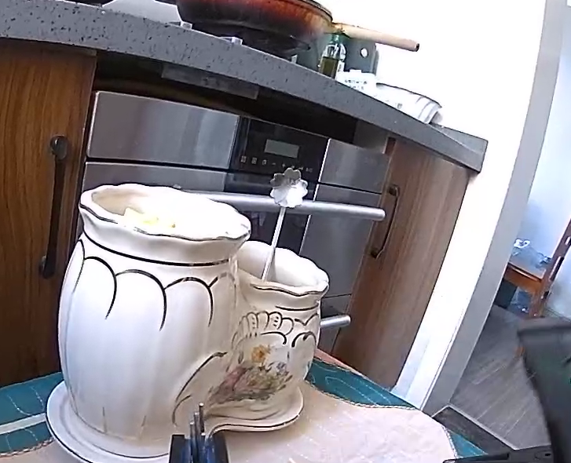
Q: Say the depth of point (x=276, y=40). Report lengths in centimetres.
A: approx. 90.0 cm
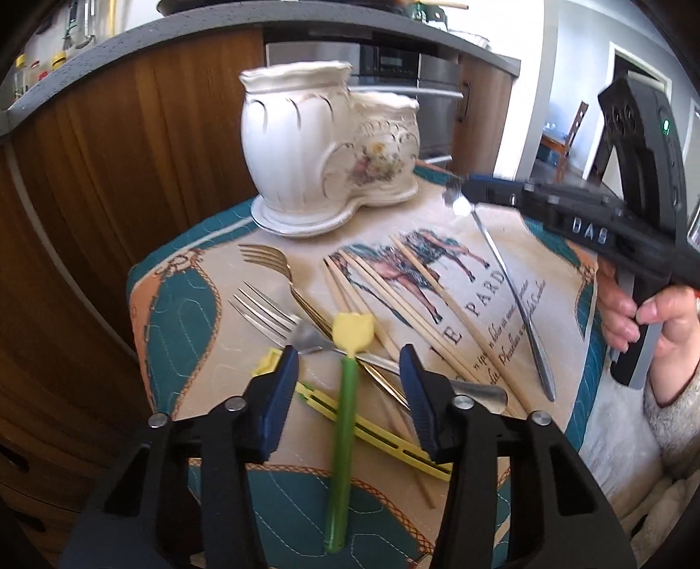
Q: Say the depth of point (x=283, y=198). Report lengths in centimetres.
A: approx. 20.2 cm
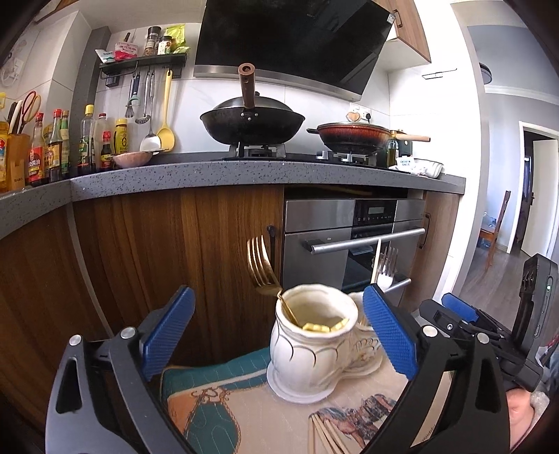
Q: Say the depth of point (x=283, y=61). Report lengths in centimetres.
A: approx. 76.7 cm
